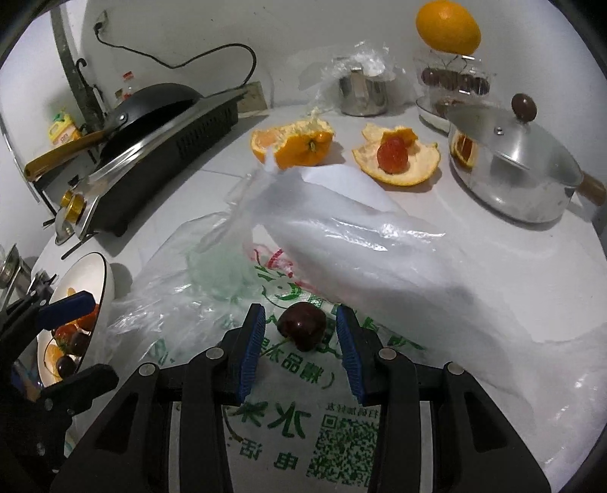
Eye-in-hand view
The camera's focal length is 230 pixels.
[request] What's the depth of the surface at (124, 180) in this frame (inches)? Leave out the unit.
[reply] 9.3
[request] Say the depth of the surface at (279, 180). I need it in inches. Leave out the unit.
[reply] 3.4
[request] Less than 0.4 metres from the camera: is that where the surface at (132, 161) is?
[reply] Yes.
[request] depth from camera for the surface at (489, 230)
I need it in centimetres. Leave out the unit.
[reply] 15.5
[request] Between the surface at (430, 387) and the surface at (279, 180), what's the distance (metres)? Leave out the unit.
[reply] 0.093
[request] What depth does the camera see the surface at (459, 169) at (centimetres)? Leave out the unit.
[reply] 18.2
